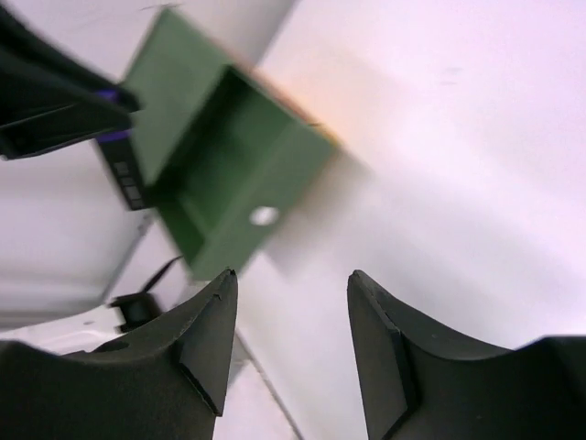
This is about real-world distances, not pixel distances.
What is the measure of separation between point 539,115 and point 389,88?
0.615 feet

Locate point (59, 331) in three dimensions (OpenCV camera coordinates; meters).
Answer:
(-0.291, 0.129, 0.432)

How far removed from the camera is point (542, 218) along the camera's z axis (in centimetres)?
35.2

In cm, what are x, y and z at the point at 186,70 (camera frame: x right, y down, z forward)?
(-12.5, -17.1, 39.6)

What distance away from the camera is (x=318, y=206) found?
1.716 ft

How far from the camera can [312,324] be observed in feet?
1.605

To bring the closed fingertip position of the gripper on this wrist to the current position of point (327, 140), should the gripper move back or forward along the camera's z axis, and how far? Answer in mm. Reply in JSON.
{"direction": "forward", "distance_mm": 186}

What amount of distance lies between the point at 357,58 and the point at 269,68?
0.187 m

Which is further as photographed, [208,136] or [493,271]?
[208,136]

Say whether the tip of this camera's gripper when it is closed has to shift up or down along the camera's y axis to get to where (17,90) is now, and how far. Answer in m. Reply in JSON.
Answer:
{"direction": "up", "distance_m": 0.106}

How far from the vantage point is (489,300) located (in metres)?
0.366

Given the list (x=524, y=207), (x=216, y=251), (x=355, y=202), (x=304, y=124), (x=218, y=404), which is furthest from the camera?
(x=355, y=202)

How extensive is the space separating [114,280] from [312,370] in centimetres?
59.3

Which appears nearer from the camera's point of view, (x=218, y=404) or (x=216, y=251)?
(x=218, y=404)

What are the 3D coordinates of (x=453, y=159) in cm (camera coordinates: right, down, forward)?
(17.9, -7.5, 41.6)

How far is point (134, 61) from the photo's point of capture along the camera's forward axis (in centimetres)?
47.9

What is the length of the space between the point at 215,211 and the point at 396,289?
234 mm

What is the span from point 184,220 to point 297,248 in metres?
0.173

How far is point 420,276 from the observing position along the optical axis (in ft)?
1.357

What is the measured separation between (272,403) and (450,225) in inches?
13.30

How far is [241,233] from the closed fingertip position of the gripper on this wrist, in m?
0.203

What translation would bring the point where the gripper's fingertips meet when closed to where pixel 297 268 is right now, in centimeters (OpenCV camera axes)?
(-0.1, 4.2, 37.6)

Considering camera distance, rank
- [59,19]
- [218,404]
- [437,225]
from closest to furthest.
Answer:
1. [218,404]
2. [437,225]
3. [59,19]

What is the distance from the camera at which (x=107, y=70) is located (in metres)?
0.613

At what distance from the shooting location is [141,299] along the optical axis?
0.516 metres

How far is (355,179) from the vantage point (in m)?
0.494
